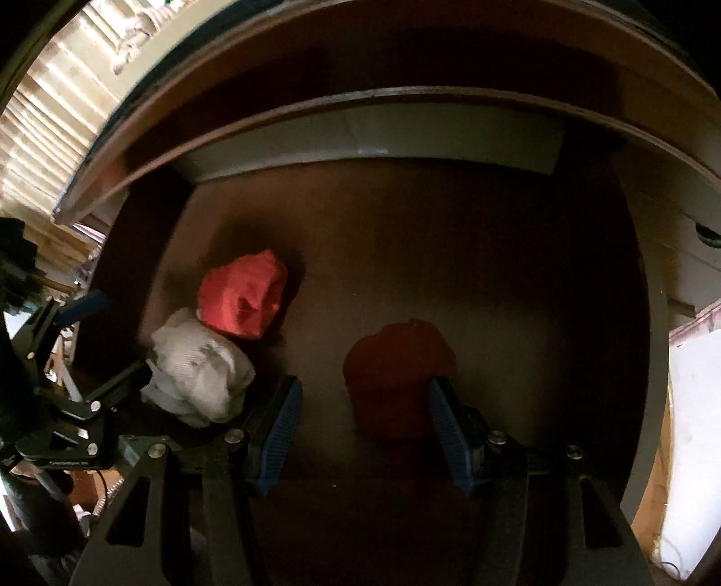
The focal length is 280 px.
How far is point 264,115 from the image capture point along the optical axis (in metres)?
0.107

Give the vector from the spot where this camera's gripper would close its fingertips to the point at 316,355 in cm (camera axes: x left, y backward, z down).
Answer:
(3.2, -4.6, -0.8)

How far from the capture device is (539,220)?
15.6cm

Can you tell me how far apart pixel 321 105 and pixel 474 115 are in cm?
10.2

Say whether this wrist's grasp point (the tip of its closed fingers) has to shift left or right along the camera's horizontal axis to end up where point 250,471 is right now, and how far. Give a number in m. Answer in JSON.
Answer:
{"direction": "left", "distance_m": 0.033}

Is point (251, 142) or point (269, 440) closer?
point (269, 440)

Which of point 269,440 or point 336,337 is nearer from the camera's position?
point 269,440

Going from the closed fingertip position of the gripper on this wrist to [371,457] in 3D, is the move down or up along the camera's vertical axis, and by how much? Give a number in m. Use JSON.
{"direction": "down", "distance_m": 0.051}

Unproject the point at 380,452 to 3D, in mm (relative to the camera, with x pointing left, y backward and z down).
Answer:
(-10, -148, 83)

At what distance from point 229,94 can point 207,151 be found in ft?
0.569

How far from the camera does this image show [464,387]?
14.5cm

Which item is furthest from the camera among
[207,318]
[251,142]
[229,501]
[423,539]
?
[251,142]

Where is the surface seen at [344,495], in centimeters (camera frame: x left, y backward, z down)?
(1.2, -14.5, 11.5)

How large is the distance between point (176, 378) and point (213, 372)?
0.110ft

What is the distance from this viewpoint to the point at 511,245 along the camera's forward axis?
158 millimetres

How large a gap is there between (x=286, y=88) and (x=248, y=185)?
0.596 ft

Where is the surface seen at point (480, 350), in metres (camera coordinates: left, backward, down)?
(-0.067, -0.148, 0.023)

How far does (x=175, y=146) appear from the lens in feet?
0.420

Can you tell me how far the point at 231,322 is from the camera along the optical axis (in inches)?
6.40

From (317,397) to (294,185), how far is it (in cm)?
17.8

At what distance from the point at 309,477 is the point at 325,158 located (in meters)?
0.252

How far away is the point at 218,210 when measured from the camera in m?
0.247

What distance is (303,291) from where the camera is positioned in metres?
0.190

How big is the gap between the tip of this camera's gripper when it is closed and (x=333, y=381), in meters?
0.043

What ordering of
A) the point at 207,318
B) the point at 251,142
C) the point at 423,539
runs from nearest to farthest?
the point at 423,539
the point at 207,318
the point at 251,142

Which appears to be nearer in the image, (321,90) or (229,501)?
(229,501)

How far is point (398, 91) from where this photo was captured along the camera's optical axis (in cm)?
8.6
